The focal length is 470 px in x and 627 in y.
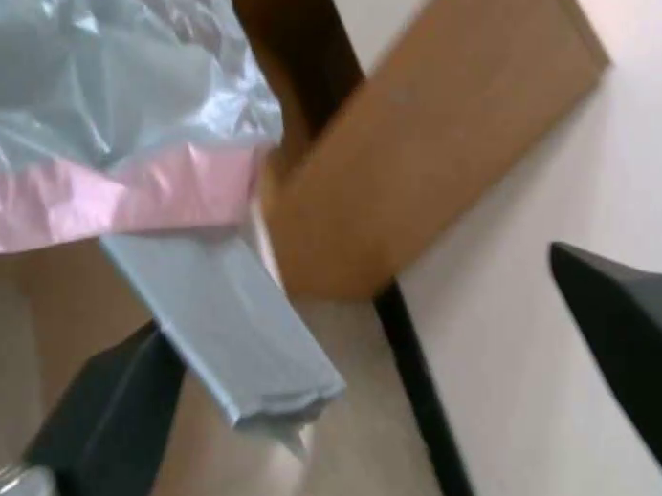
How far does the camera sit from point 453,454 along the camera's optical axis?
2.237 ft

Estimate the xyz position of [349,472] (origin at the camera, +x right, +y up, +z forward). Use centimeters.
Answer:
(2.4, -21.3, 60.2)

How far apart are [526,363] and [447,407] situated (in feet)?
0.43

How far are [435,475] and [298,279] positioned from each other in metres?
0.30

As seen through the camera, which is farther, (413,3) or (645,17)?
(645,17)

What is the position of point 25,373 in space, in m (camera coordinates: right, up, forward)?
(-0.255, -0.078, 0.399)

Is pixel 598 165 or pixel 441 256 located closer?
pixel 598 165

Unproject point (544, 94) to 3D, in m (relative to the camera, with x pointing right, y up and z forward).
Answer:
(0.253, 0.137, 0.537)

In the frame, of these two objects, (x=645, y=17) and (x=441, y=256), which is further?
(x=441, y=256)

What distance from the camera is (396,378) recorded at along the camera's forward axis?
0.74 metres

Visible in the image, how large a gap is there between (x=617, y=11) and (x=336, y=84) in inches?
17.94

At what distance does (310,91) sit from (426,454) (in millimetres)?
482

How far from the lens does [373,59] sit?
1.358 feet

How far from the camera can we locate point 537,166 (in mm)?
619

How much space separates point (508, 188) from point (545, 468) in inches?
10.99

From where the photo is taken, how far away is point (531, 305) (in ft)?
2.02

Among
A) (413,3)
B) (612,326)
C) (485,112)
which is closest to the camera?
(612,326)

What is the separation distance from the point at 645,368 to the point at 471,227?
0.61 m

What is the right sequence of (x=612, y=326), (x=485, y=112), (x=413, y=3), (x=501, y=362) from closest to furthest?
(x=612, y=326)
(x=413, y=3)
(x=485, y=112)
(x=501, y=362)

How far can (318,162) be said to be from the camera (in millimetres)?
466

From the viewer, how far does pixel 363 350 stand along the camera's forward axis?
71.8 cm

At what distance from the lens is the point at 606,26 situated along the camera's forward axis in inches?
22.29

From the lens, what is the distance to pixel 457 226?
696mm
